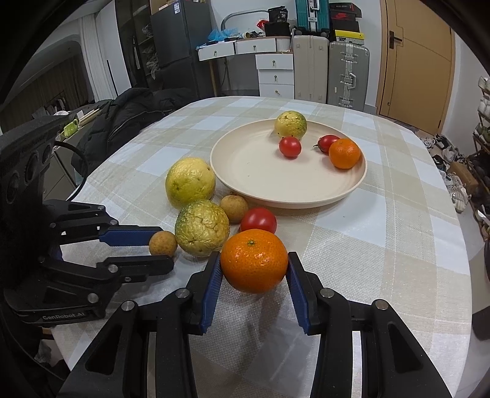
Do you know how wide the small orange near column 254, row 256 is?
approximately 3.9 cm
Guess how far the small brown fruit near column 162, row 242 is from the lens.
approximately 13.7 cm
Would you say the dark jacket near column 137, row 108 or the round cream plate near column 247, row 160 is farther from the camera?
the dark jacket
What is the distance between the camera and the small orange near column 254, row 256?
approximately 9.9 cm
